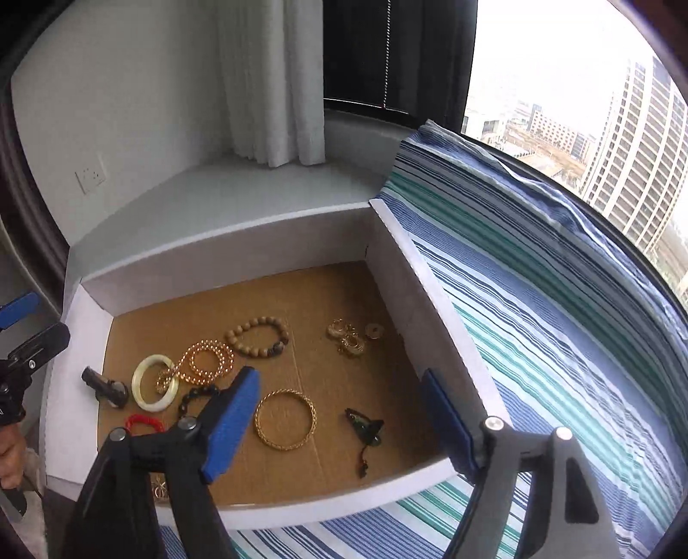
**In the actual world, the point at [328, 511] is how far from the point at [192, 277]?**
Around 32 cm, point to point.

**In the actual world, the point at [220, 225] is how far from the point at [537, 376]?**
Around 59 cm, point to point.

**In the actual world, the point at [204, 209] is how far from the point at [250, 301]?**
Around 31 cm, point to point.

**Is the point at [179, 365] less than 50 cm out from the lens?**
Yes.

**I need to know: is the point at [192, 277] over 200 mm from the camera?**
Yes.

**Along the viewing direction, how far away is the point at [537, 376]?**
27 cm or so.

